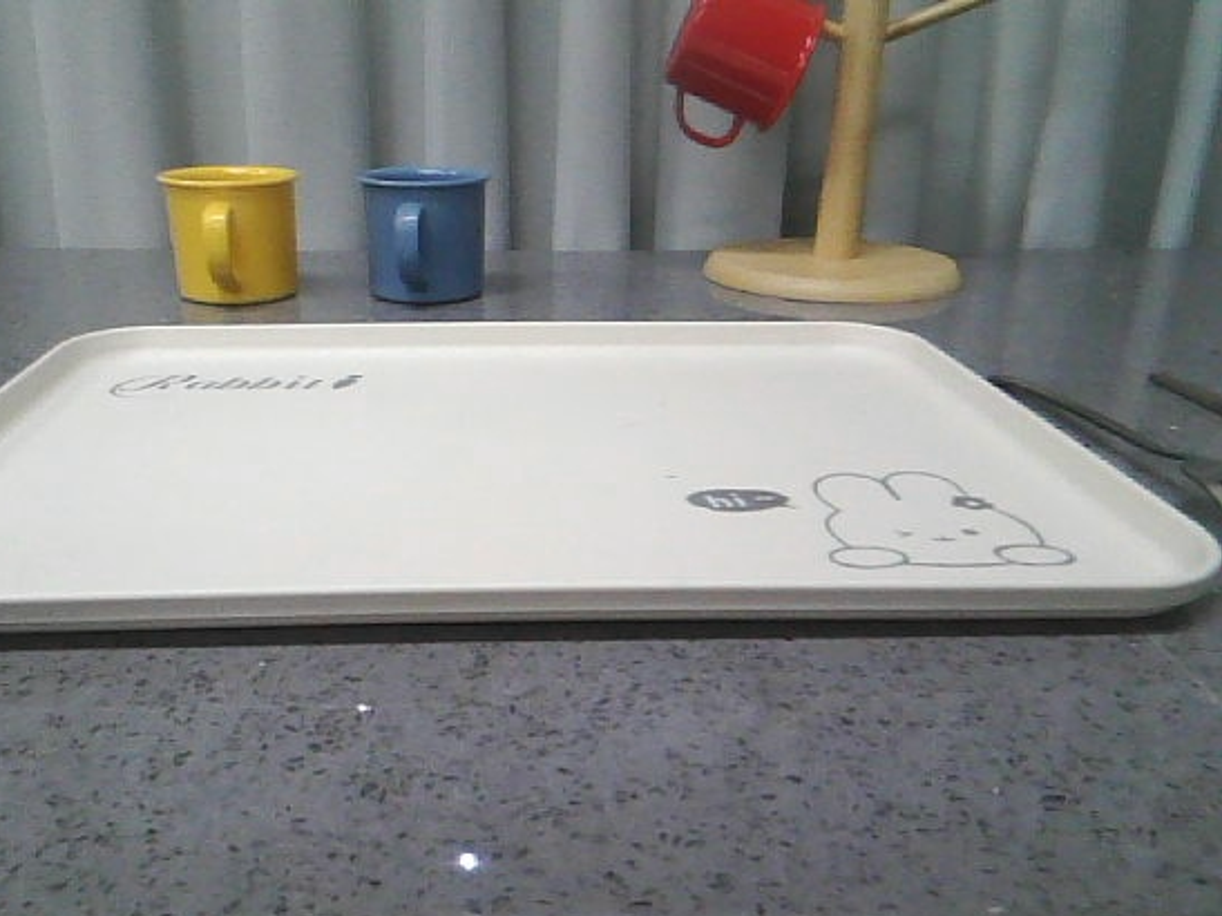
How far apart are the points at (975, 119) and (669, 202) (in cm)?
23.7
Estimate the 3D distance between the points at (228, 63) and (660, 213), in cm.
33.0
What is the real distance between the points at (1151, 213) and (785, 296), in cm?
35.2
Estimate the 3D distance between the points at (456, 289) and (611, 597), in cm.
38.5
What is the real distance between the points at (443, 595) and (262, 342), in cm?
27.5
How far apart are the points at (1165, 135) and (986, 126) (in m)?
0.117
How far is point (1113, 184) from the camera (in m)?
0.838
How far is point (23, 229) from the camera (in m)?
0.837
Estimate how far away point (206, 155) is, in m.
0.824
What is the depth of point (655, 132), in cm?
80.0
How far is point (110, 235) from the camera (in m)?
0.772
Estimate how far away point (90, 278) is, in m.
0.782
